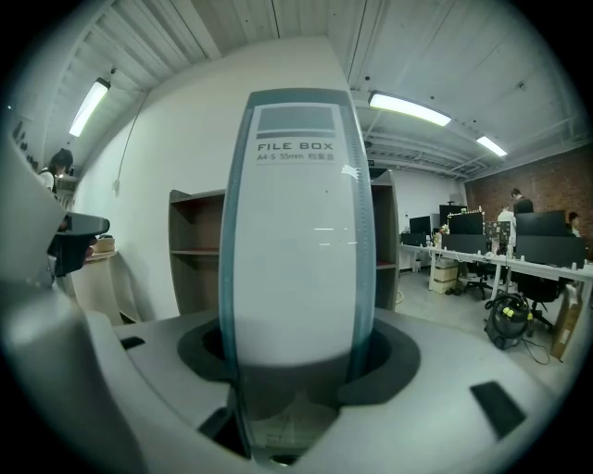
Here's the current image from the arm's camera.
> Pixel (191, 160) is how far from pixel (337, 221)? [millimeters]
886 millimetres
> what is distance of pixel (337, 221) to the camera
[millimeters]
66 millimetres
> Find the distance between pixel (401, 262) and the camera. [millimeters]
2958 millimetres
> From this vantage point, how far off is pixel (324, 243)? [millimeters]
65 millimetres
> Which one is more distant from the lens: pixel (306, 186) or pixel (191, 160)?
pixel (191, 160)
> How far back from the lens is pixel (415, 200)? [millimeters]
2887 millimetres
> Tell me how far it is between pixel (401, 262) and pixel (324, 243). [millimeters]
3938 millimetres
